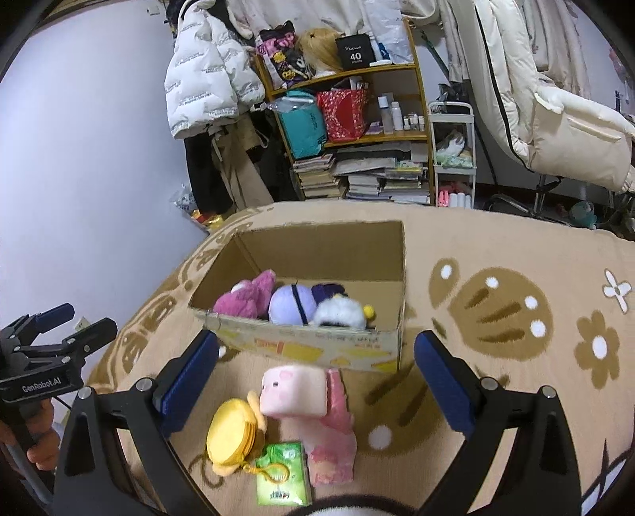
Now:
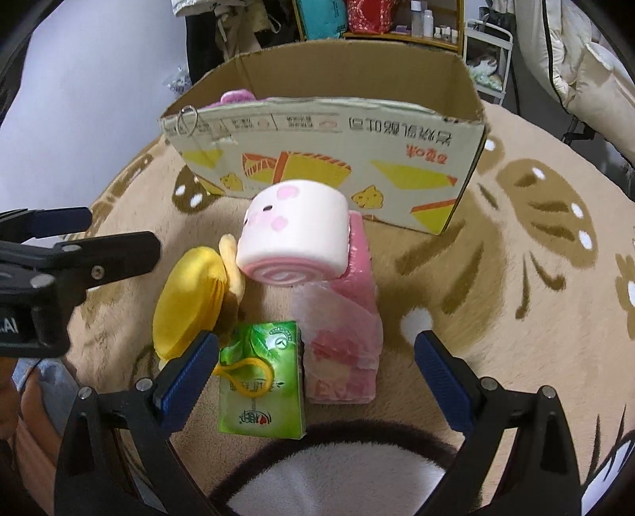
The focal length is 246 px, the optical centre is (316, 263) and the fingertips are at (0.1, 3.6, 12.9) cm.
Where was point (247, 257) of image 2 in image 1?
[267, 411]
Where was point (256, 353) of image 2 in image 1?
[278, 460]
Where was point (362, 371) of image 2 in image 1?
[342, 467]
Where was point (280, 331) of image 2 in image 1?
[291, 448]
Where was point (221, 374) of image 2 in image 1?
[257, 472]
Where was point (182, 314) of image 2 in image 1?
[230, 442]
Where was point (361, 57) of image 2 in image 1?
[330, 235]
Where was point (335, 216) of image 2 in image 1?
[317, 387]
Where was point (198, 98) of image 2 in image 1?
[212, 283]
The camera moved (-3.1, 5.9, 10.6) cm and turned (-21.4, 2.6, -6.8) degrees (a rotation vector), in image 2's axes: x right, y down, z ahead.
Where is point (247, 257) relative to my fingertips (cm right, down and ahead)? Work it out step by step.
Same point in image 1: (267, 411)
Lens distortion: too large to triangulate
Depth by eye: about 14.3 cm
Right of the camera = (x - centre x) * depth / focal length = (247 - 316) * 14.3 / 246 = -4.0 cm
Down from the camera = (y - centre y) * depth / focal length = (257 - 263) * 14.3 / 246 = -0.3 cm
From the fingertips = (right, down, depth) - fingertips = (-4.0, -0.3, 14.3) - (0.1, 3.6, 12.9) = (-4.1, -3.9, 1.4) cm
Between the fingers? no
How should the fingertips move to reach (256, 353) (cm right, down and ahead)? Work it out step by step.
Same point in image 1: (278, 460)
Lens distortion: too large to triangulate
Depth by eye: about 14.2 cm
Right of the camera: about -3.7 cm
Down from the camera: about 5.6 cm
From the fingertips = (right, down, depth) - fingertips = (-3.7, 5.6, 14.2) - (0.1, 3.6, 12.9) = (-3.8, 2.0, 1.3) cm
Between the fingers? no
